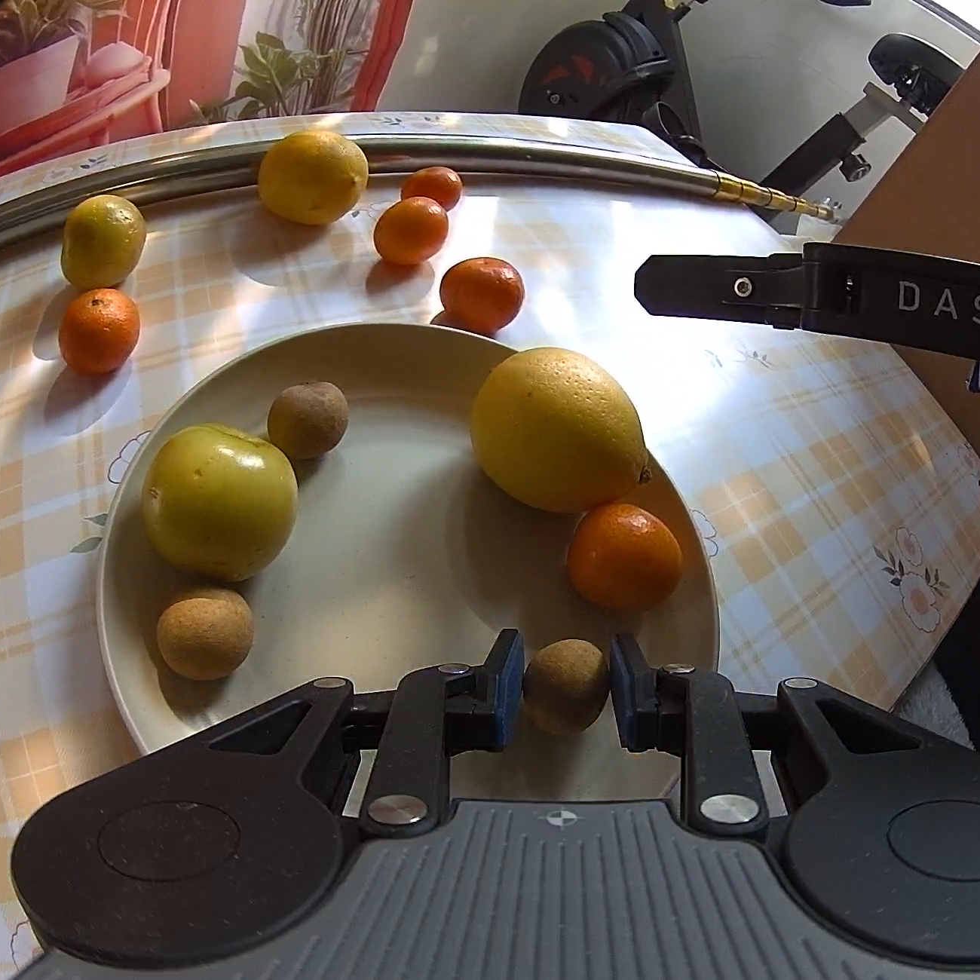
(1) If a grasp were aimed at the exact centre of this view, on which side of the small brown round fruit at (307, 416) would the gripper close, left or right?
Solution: Right.
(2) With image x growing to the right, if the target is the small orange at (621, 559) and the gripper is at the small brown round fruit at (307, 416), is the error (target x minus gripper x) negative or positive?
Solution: Positive.
